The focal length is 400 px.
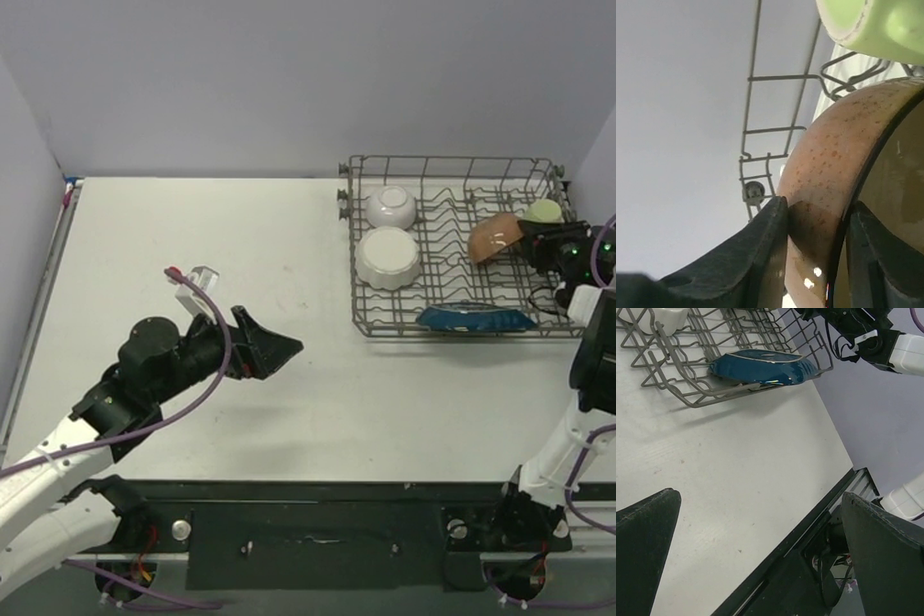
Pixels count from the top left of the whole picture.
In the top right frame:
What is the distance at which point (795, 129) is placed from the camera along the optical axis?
52.0 centimetres

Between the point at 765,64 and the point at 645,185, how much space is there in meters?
0.261

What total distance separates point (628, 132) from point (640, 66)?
10.2 cm

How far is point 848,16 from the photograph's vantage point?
128 mm

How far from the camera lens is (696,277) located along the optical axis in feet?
0.254

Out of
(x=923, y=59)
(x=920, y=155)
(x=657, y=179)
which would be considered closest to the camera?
(x=923, y=59)

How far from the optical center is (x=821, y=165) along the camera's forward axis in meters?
0.138

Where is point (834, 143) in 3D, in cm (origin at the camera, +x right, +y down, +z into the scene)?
(2.3, -0.4, 13.8)

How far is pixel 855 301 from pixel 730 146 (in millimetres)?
448

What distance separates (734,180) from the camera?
0.614 meters

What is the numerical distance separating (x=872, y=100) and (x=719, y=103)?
0.340 meters

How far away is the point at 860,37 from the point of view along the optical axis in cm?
11.7

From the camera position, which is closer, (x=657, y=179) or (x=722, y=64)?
(x=722, y=64)

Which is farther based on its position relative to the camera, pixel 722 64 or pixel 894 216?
pixel 722 64

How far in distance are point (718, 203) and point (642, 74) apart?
0.978 feet

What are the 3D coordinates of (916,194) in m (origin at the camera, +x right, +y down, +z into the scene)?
(0.077, 0.021, 0.200)

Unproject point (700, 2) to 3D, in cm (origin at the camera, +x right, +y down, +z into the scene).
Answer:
(-5.9, -13.1, 35.6)

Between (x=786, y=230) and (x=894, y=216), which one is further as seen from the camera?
(x=894, y=216)

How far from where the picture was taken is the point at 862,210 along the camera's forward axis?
124 millimetres

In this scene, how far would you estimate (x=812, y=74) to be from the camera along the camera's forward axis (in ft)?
1.466

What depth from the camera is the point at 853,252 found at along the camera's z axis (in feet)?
0.359

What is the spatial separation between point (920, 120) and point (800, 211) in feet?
0.273

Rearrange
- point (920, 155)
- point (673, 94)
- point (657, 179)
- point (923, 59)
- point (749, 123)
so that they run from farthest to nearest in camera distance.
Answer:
point (657, 179) > point (749, 123) > point (673, 94) > point (920, 155) > point (923, 59)
